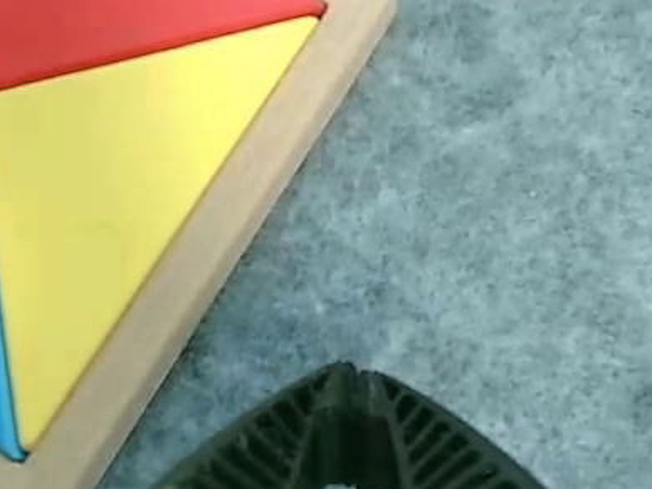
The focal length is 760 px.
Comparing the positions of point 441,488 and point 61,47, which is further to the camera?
point 61,47

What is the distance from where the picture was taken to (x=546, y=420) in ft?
0.445

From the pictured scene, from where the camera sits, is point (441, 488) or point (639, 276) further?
point (639, 276)

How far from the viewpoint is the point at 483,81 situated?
0.152 m

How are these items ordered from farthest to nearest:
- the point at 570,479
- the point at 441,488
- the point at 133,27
the point at 133,27 → the point at 570,479 → the point at 441,488

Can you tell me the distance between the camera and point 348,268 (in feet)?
0.481

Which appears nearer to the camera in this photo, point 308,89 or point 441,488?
point 441,488

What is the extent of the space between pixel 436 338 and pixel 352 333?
0.016m

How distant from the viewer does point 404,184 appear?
0.489ft

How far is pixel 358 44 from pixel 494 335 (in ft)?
0.204

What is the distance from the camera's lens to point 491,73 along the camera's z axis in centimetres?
15.2

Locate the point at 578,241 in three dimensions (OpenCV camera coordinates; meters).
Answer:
(0.049, -0.001, 0.142)

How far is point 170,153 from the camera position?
0.147 m

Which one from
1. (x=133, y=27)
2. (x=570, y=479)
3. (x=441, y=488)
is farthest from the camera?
(x=133, y=27)

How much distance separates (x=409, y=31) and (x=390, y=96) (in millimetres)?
15

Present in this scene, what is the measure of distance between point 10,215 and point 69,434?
0.137 ft

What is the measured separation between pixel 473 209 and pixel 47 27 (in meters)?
0.091

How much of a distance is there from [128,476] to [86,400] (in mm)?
16

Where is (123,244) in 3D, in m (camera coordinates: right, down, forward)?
(-0.037, 0.000, 0.144)

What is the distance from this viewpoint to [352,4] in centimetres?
15.0

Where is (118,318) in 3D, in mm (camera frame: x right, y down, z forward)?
(-37, 13, 141)

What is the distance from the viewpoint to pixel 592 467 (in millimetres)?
133

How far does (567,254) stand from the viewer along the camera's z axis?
14.2cm
